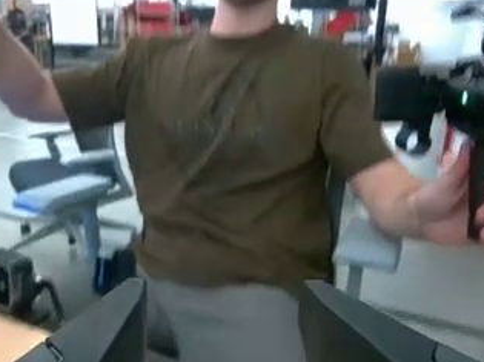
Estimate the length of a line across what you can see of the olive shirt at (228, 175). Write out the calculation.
Physical size ~ 36.2 cm
Edges: (214, 37), (239, 283)
Size in pixels = sqrt((239 - 214)**2 + (283 - 37)**2) = 247 px
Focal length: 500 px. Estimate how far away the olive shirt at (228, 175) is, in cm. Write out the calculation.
Depth = focal length * physical size / size in pixels = 500 * 36.2 / 247 = 73.3 cm
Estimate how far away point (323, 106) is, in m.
0.683
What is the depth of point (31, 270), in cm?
45.0
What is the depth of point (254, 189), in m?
0.720
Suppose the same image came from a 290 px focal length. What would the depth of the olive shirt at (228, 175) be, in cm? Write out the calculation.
Depth = focal length * physical size / size in pixels = 290 * 36.2 / 247 = 42.5 cm
